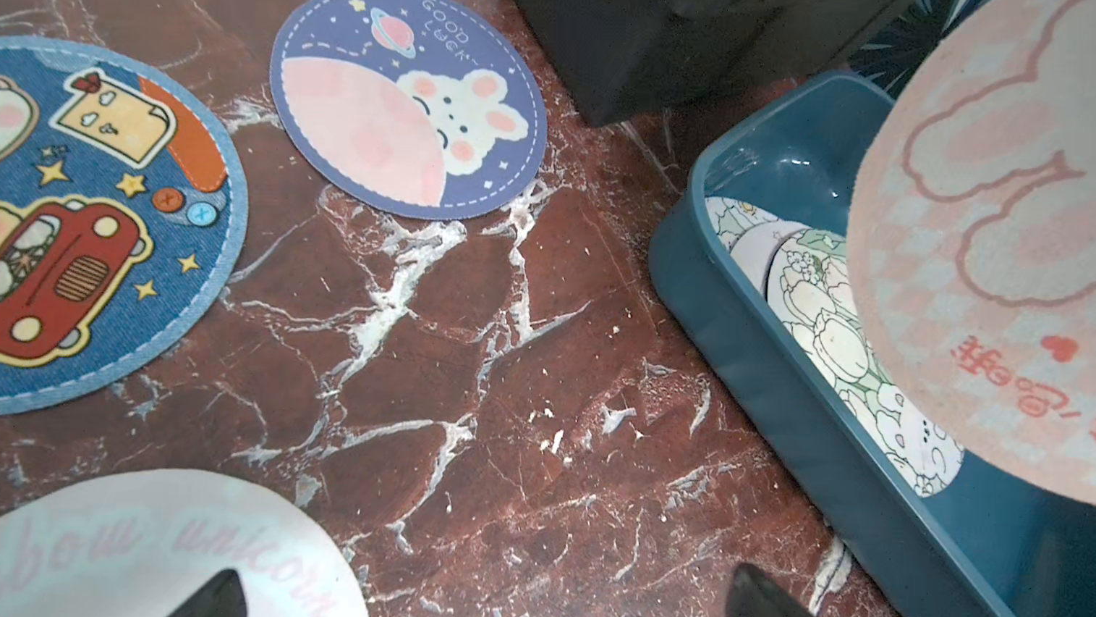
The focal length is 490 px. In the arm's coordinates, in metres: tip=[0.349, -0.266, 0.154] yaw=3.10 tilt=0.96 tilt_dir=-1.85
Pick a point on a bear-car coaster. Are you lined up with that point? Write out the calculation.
Bear-car coaster: pixel (21, 183)
Going straight down, the gripper lands at: (383, 572)
Offset right in the image ≈ -0.178 m
Offset up in the image ≈ 0.150 m
Image right, in the arm's axes = (cos(yaw), sin(yaw)) = (cos(3.10), sin(3.10)) = (-0.999, 0.042)
Image up, in the arm's axes = (-sin(yaw), cos(yaw)) = (-0.042, -0.999)
Move = offset right × image right + offset up × image up = -0.178 × (-0.999, 0.042) + 0.150 × (-0.042, -0.999) = (0.172, -0.157) m
Goal = tip + move = (0.349, -0.266) + (0.172, -0.157) = (0.521, -0.423) m
Length of the move = √(0.172² + (-0.157)²) = 0.233 m
Lined up (within 0.02 m)? 0.233 ≥ 0.02, so no
